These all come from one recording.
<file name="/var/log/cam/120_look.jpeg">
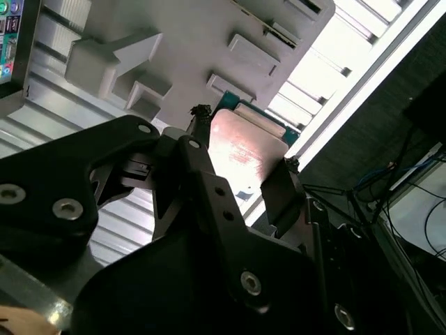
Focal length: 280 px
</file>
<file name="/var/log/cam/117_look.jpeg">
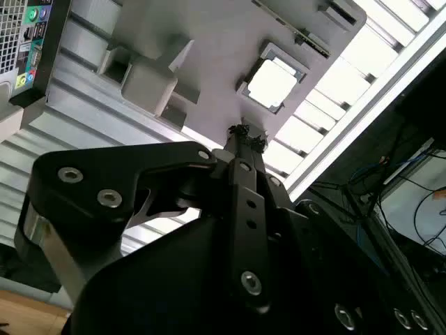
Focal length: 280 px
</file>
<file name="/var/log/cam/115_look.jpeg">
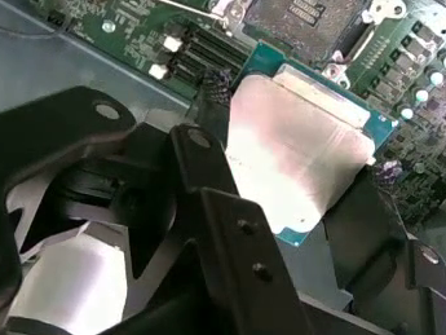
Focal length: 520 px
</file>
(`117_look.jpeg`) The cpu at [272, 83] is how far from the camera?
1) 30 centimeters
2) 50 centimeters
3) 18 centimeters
1) 30 centimeters

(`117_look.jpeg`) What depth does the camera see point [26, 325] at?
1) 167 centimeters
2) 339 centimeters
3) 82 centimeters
3) 82 centimeters

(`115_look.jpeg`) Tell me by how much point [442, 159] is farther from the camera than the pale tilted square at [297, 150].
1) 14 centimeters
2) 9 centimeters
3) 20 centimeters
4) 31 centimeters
3) 20 centimeters

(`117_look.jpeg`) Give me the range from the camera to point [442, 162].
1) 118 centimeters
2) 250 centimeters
1) 118 centimeters

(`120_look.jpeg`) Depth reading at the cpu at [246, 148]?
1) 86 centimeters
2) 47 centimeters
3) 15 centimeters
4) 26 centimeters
3) 15 centimeters

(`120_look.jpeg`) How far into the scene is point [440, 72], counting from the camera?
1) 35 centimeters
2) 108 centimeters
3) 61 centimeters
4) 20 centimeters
2) 108 centimeters

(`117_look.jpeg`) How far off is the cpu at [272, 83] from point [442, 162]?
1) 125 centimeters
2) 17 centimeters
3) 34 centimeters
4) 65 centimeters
1) 125 centimeters

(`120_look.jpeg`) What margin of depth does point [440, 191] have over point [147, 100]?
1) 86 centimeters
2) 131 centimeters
1) 86 centimeters

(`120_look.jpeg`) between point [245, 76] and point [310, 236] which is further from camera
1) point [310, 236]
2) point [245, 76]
2) point [245, 76]

